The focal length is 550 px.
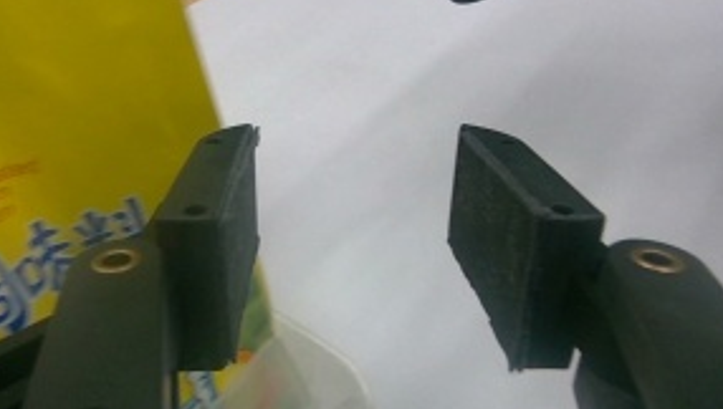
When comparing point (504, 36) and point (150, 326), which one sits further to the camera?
point (504, 36)

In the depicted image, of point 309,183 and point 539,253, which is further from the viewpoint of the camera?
point 309,183

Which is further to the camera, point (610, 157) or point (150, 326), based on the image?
point (610, 157)

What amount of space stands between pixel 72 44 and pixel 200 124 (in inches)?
1.49

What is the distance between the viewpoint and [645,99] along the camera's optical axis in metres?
0.33

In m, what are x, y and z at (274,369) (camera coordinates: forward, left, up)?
(0.190, 0.031, -0.057)

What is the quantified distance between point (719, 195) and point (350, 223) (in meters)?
0.18

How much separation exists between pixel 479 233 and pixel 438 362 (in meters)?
0.14

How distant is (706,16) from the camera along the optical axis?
15.21 inches

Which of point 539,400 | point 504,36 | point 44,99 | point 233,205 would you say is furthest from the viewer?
point 504,36

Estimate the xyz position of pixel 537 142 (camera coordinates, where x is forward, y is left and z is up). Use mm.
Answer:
(315, -98, 35)

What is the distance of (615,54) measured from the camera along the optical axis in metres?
0.37

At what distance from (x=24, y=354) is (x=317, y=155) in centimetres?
26.9

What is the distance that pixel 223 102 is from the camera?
38.9 cm

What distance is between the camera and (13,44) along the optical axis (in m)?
0.11

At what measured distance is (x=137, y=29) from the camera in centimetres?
12.9

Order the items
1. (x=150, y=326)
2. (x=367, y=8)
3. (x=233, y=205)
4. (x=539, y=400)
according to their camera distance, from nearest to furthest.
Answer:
(x=150, y=326) → (x=233, y=205) → (x=539, y=400) → (x=367, y=8)

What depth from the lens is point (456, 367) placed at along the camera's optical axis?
0.733 feet

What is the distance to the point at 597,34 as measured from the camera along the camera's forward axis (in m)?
0.39

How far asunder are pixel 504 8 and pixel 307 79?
0.17 m

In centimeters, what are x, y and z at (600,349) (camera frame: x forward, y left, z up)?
(7.7, -3.2, -2.0)

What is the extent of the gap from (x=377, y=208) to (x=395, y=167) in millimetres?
33

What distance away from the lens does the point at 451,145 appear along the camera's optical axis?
0.32 metres
